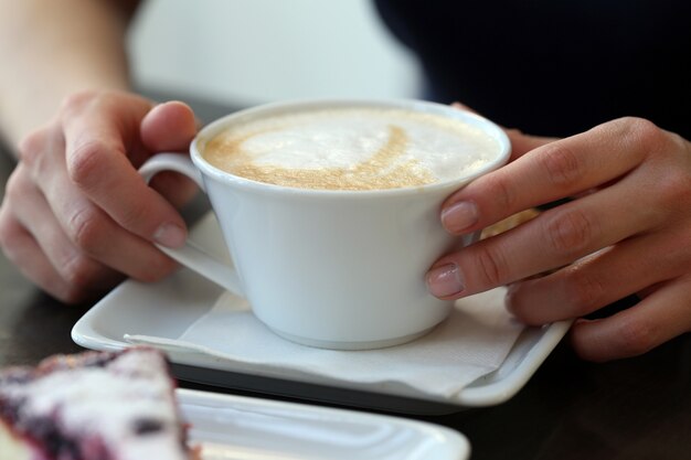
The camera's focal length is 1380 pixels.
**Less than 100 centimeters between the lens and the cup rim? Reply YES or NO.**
YES

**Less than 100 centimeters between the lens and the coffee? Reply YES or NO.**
YES

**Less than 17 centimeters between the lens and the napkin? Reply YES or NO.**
NO

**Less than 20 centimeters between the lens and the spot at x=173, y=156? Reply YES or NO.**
NO

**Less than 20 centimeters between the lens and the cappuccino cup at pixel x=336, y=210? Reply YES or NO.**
NO

